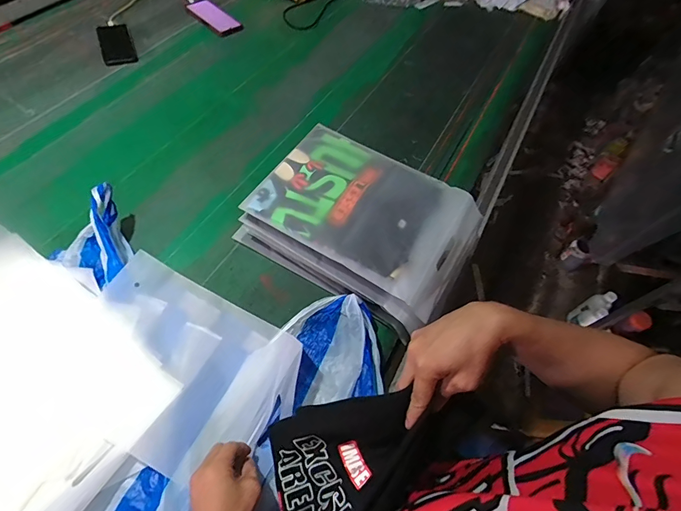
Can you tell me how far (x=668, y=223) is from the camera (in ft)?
3.451

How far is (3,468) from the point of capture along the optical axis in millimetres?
498

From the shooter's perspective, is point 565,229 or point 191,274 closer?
point 191,274

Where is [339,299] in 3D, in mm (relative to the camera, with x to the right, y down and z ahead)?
(-2, 72, 624)

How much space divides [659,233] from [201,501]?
1.290 m

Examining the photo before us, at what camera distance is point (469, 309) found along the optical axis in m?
0.406

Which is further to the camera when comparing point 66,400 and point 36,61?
point 36,61

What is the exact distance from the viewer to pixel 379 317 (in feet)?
2.174

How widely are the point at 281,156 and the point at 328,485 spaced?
607mm

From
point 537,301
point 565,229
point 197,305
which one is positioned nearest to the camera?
point 197,305

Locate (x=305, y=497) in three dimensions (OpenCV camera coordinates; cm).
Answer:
(-4.2, 29.0, 46.2)

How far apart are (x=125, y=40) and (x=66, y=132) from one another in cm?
34.1

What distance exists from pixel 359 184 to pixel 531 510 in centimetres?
49.6

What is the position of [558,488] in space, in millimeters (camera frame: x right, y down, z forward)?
(151, 161, 272)

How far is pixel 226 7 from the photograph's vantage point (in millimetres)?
1095

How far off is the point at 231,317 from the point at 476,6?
50.13 inches

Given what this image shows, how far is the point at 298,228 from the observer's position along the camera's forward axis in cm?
62.0

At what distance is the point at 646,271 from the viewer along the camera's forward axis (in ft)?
5.733

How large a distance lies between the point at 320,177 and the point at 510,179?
1850 mm

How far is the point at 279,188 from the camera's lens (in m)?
0.653

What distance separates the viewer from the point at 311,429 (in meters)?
0.475

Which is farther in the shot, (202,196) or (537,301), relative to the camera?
(537,301)

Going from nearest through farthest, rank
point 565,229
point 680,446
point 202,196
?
point 680,446, point 202,196, point 565,229
